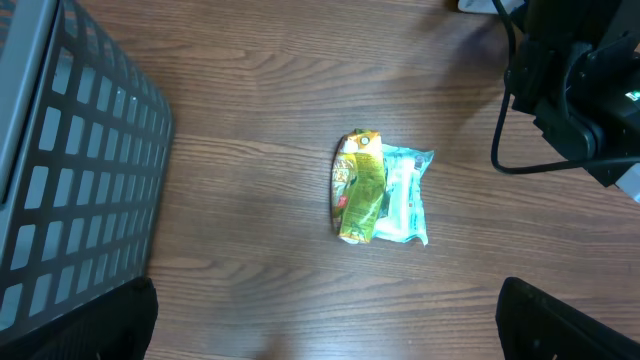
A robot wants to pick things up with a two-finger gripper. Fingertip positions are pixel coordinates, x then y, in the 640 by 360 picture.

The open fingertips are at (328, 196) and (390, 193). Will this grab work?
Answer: Yes

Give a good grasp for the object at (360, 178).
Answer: [[326, 185], [389, 179]]

